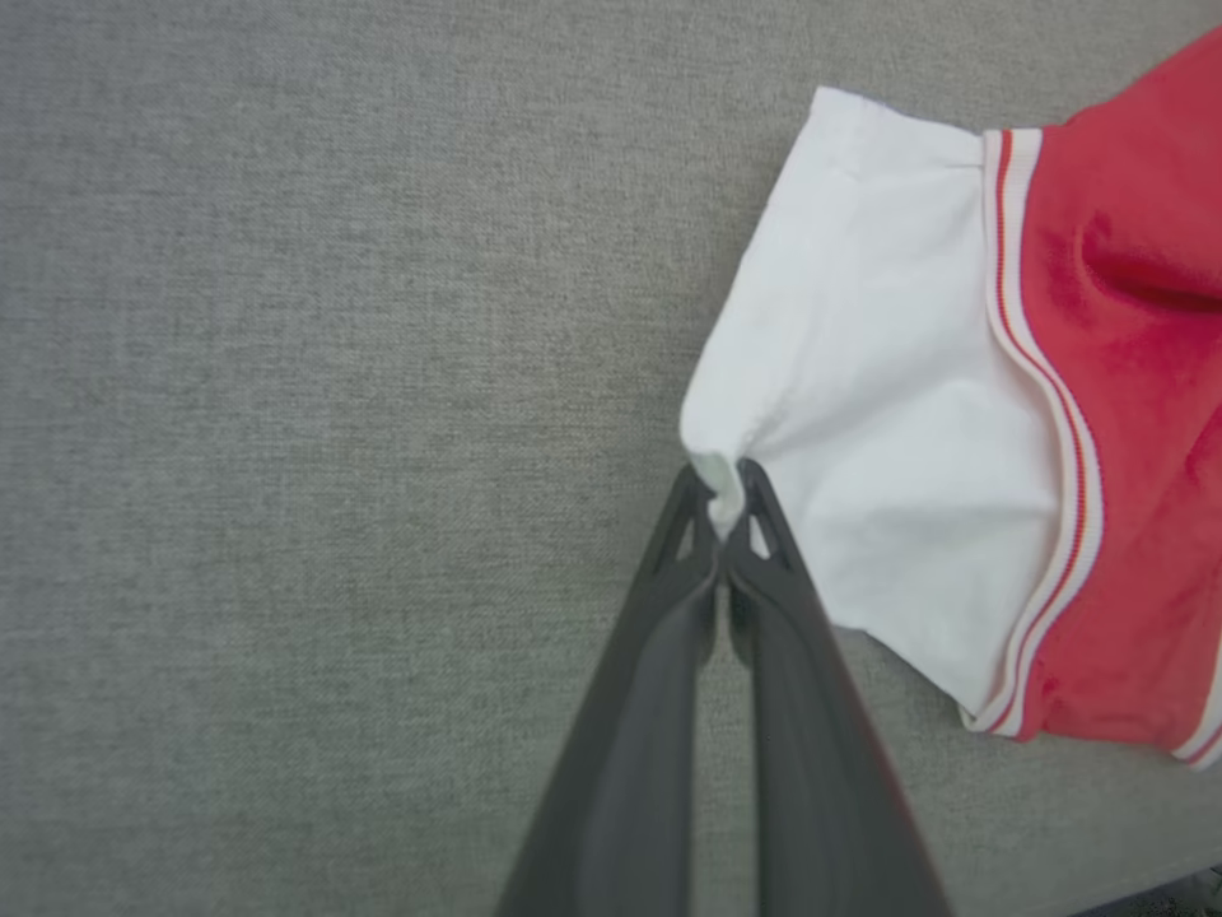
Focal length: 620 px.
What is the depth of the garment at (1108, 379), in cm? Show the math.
Real size ≈ 18.5 cm
Endpoints: (1042, 130), (1210, 762)
Size in the image = sqrt((1210 - 1042)^2 + (762 - 130)^2) = 654 px
Depth = focal length * real size / size in the image = 620 * 18.5 / 654 = 17.5 cm
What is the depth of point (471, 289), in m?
0.14
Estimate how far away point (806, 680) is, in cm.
6.7
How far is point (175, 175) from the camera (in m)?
0.13
